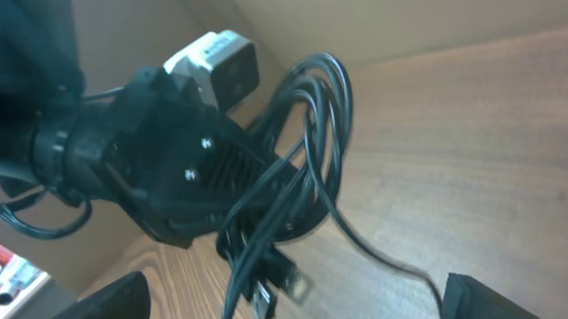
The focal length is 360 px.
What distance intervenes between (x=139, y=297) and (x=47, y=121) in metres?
0.155

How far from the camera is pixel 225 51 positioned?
23.1 centimetres

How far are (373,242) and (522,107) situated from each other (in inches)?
8.58

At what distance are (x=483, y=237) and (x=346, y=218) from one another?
0.544 feet

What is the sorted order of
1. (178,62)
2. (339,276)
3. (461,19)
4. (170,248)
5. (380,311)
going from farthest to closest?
(170,248)
(461,19)
(339,276)
(380,311)
(178,62)

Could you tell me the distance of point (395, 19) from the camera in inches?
24.31

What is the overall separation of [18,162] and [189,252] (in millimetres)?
474

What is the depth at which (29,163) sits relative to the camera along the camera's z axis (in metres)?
0.203

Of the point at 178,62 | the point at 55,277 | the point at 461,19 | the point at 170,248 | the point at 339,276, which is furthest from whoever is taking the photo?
the point at 55,277

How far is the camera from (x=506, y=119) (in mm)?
377

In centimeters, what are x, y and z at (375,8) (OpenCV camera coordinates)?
(16.4, -26.9, 63.1)

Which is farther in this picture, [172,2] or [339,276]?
[172,2]

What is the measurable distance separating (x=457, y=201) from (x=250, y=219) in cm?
24.6

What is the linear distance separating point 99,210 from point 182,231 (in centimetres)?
76.0

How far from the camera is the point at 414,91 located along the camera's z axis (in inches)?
21.49

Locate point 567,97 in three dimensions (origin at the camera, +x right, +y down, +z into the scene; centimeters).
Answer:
(28.4, -6.3, 34.5)

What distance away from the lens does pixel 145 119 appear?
0.586 ft

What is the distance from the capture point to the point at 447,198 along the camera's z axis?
356 mm

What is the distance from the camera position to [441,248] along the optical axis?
318 millimetres

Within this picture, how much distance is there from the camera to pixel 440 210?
1.150ft

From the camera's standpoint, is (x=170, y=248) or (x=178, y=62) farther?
(x=170, y=248)

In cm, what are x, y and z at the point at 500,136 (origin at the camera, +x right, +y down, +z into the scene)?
(22.8, -2.5, 36.7)

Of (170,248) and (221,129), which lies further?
(170,248)
